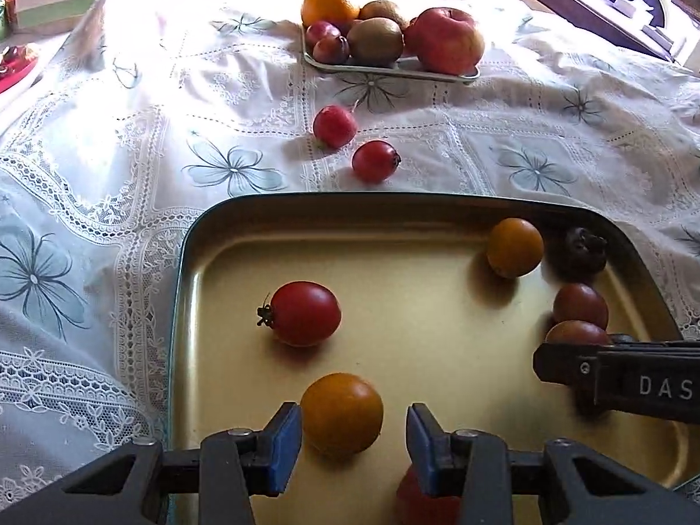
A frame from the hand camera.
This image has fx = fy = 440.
Q1. How wide is the red tomato, for grasping purposes?
A1. Roughly 4 centimeters.

Q2. depth of the orange fruit
A2. Approximately 19 centimeters.

